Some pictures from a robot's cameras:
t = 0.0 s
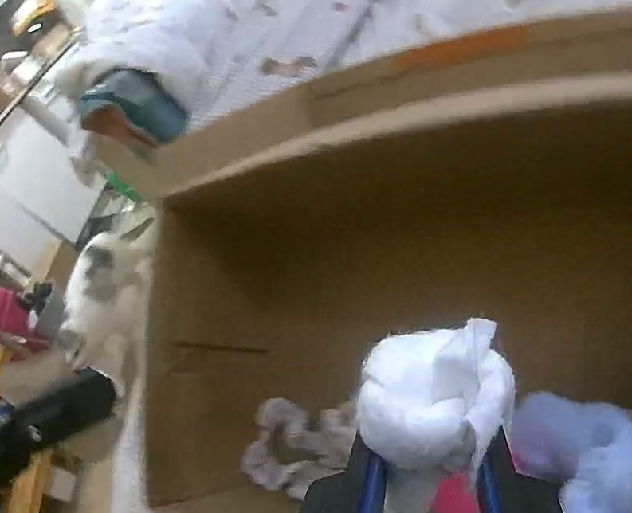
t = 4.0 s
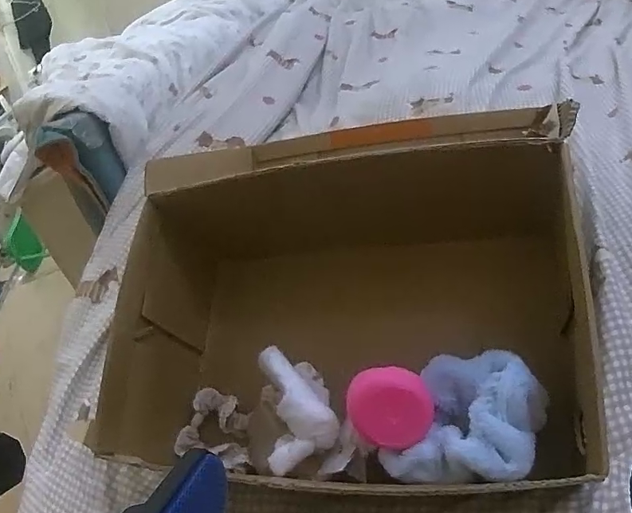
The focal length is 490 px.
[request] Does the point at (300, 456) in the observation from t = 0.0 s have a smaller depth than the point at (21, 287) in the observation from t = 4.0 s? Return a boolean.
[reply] True
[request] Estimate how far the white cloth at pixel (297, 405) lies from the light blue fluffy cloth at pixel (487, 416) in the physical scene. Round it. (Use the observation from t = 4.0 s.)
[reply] 0.11 m.
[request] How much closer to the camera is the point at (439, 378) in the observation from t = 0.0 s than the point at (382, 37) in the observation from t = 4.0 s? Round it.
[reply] 0.90 m.
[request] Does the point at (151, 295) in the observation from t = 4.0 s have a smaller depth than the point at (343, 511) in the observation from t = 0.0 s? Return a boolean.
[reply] False
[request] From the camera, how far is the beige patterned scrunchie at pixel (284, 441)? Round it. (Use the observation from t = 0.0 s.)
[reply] 0.31 m.
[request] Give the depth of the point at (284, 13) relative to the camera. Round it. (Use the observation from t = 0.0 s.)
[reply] 0.68 m.
